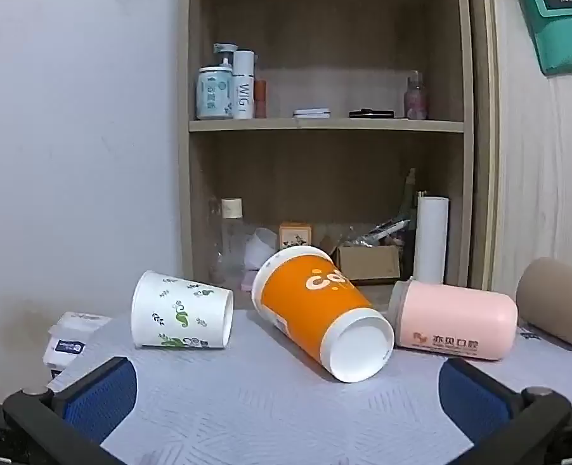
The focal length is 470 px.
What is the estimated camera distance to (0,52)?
1.08 m

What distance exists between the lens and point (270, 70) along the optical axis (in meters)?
1.00

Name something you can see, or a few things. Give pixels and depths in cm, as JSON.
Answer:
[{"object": "orange cup", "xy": [318, 323], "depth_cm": 36.4}, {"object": "pink cup", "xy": [455, 327], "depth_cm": 38.4}, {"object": "white leaf-print cup", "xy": [182, 320], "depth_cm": 39.1}, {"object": "pale patterned tabletop", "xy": [277, 431], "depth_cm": 29.0}, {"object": "taupe cup", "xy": [570, 302], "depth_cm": 39.3}]

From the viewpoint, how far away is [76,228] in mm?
1158

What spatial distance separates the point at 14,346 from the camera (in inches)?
48.08

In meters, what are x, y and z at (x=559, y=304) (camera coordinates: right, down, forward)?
(0.269, 0.068, 0.406)

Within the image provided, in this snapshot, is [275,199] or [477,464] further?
[275,199]

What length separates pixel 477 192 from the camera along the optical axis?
0.76 m

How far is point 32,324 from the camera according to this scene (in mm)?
1208

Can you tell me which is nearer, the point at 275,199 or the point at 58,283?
the point at 275,199

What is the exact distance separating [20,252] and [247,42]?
82.4cm

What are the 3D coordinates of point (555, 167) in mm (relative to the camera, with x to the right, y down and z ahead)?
(439, -111, 679)

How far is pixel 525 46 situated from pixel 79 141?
1.03m

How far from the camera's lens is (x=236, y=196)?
1038mm

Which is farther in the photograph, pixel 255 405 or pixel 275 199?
pixel 275 199

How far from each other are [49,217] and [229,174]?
528 millimetres

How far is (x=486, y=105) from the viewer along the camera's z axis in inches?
27.57

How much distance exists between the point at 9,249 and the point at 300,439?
1190 mm
